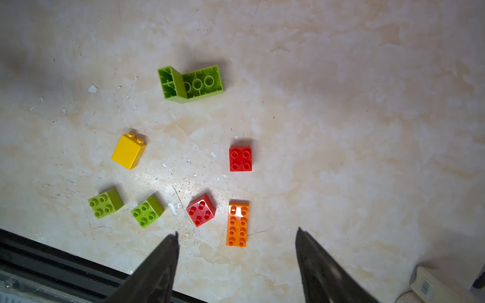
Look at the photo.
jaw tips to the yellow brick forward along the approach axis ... 15.4 cm.
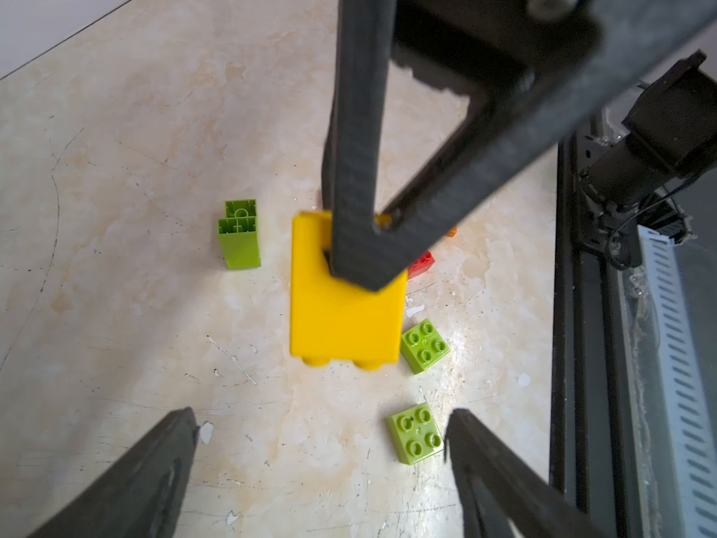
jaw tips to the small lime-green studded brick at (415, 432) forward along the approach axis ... 8.4 cm.
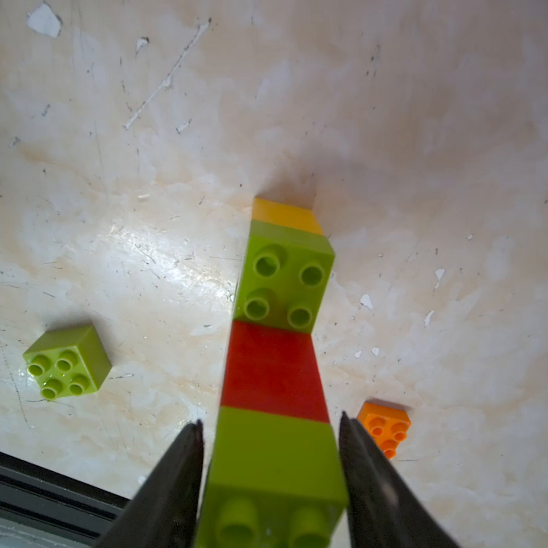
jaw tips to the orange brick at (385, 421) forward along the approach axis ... 7.8 cm.
